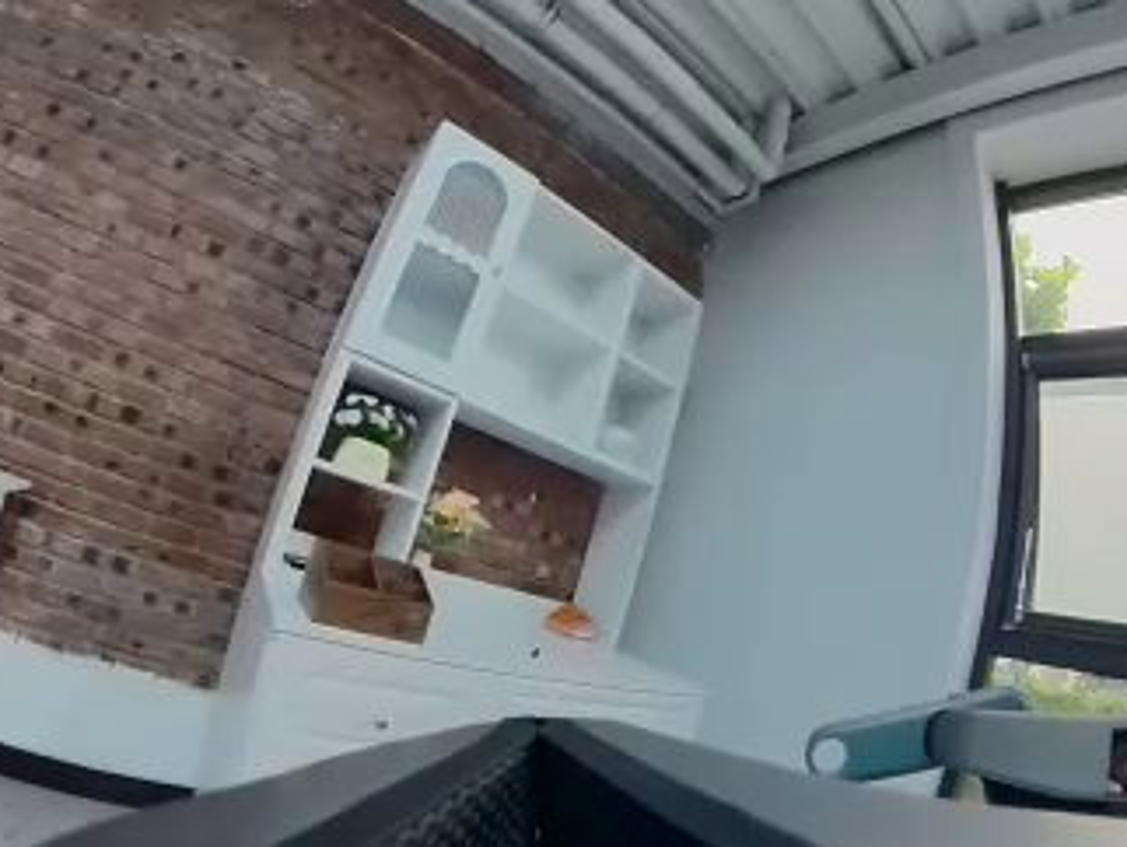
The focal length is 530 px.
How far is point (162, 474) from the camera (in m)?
1.153
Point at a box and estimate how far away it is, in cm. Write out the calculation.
Position in the image: (351, 589)
Opposite edges: (307, 578), (433, 610)
Size in the image = √((433 − 307)² + (610 − 578)²) = 130 px
Actual size ≈ 21.0 cm
Distance = focal length × actual size / size in the image = 530 × 21.0 / 130 = 85.6 cm
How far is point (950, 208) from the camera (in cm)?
140.1
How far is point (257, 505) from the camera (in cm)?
128.4
